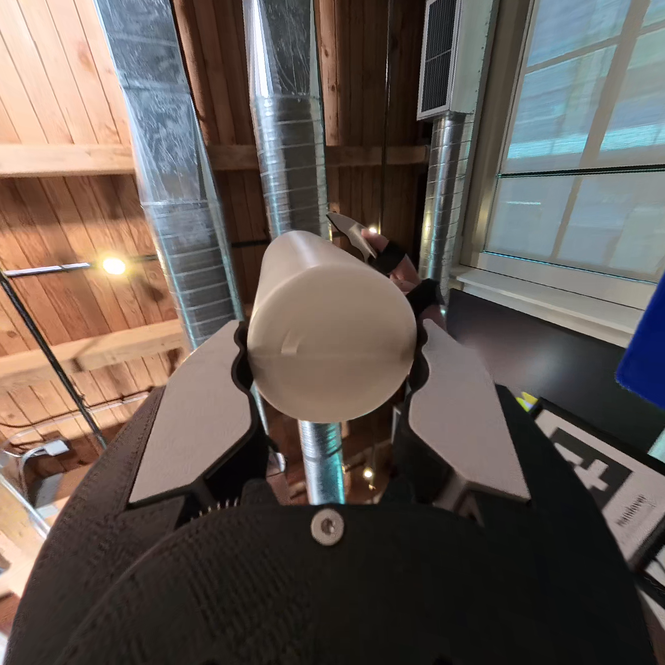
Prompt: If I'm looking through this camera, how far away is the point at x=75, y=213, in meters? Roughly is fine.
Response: Its depth is about 1.9 metres.

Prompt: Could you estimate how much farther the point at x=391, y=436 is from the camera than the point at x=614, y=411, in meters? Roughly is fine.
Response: by 3.3 metres

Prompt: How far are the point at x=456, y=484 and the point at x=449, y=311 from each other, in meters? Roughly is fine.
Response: Best guess: 1.7 metres.

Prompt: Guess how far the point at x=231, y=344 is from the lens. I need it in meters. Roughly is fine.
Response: Roughly 0.1 metres from the viewpoint.

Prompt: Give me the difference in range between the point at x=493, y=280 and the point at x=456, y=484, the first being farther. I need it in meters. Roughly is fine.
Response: 2.7 metres.

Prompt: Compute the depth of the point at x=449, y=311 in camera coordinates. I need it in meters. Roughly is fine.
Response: I'd estimate 1.7 metres.

